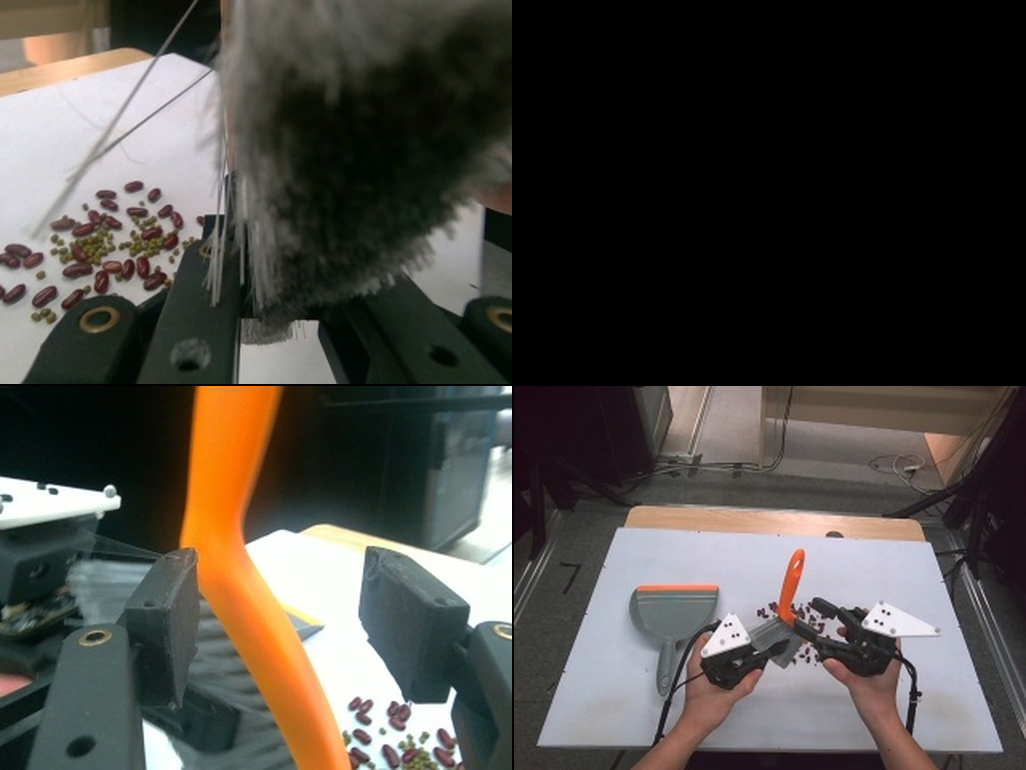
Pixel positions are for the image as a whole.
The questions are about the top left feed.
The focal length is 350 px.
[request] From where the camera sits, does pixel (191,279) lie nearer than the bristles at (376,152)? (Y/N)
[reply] N
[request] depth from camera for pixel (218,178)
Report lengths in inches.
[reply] 13.3in or so.
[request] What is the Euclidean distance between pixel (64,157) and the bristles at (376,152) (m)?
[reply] roughly 0.328m
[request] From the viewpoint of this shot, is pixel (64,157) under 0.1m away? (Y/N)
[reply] N
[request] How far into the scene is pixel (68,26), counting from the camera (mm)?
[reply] Looks like 1480mm.
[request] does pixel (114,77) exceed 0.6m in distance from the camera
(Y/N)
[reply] N
